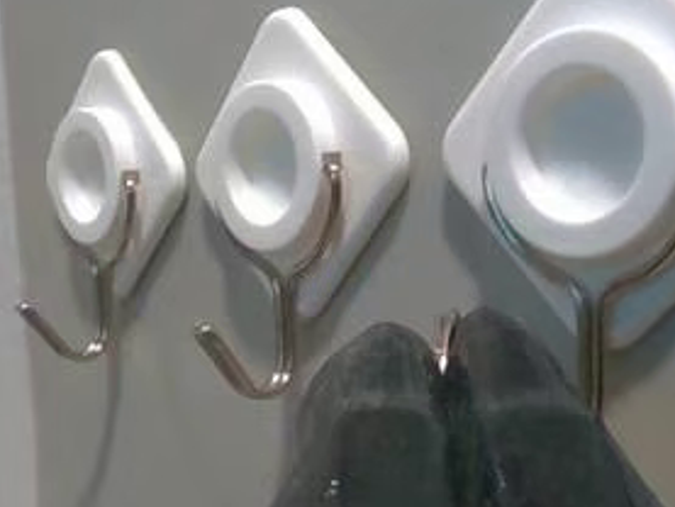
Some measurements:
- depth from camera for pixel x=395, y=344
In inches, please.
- 3.8 in from the camera.
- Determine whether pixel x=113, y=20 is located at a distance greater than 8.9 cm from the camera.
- yes
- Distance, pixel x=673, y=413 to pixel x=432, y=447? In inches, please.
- Estimated: 2.3 in.
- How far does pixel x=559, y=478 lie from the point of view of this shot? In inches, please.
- Pixel x=559, y=478 sits about 2.7 in away.
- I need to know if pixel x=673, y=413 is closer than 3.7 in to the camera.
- no
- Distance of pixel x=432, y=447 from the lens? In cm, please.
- Approximately 7.4 cm.
